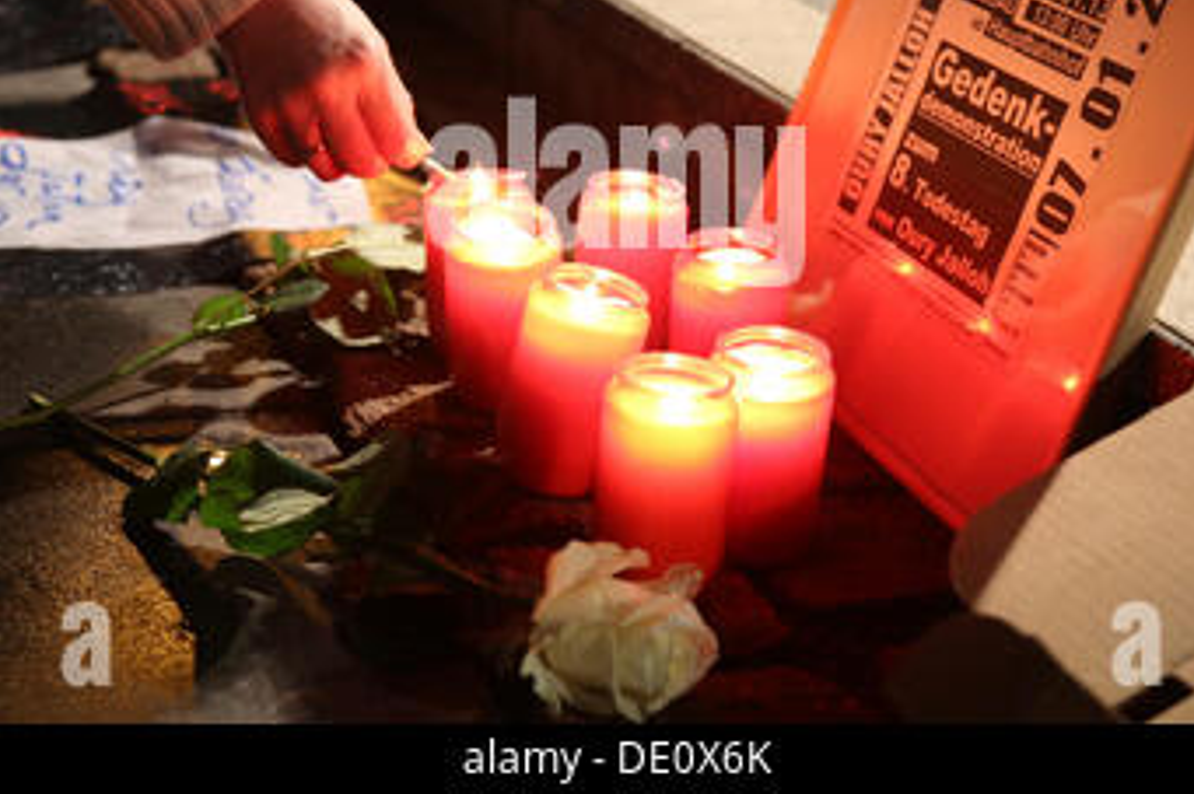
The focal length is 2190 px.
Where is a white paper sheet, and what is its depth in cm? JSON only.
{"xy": [99, 190], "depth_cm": 133.9}
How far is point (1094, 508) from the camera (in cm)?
91.4
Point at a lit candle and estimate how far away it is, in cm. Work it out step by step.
Pixel: (775, 438)
Edge pixels: (772, 561), (782, 330)
Span in pixels = sqrt((782 - 772)^2 + (561 - 330)^2) = 231 px
Real span: about 10.4 cm
Distance from the camera = focal length * real span / span in pixels = 2190 * 10.4 / 231 = 98.6 cm
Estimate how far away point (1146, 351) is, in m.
1.00
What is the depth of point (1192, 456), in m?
0.93
